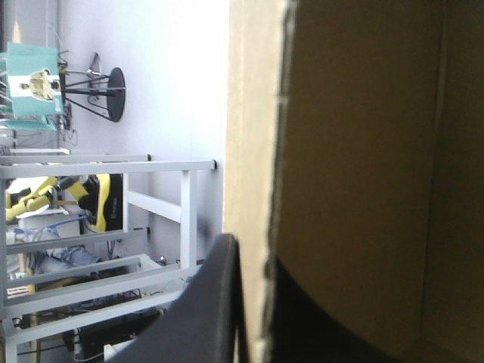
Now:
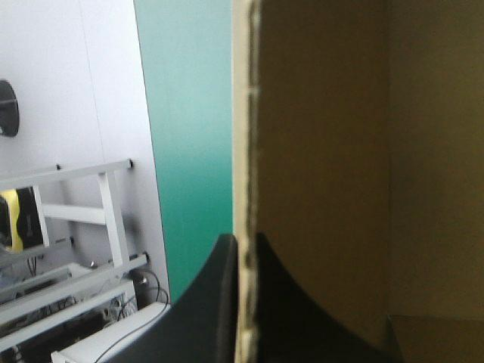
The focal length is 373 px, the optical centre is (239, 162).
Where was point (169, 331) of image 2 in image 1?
on the gripper
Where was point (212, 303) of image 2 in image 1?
on the gripper
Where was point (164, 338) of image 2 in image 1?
on the gripper
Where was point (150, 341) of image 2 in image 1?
on the gripper
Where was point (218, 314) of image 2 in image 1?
on the gripper
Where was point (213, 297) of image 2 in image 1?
on the gripper
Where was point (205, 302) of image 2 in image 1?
on the gripper
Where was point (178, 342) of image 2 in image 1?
on the gripper
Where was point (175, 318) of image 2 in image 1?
on the gripper
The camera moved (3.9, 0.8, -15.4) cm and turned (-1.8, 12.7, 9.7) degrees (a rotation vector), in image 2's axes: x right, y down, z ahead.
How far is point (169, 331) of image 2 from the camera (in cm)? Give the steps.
Same point in image 1: it moves with the camera, so can't triangulate
Depth ≈ 6.7 cm
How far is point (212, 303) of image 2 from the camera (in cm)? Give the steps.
Same point in image 1: it moves with the camera, so can't triangulate
Depth ≈ 7.8 cm
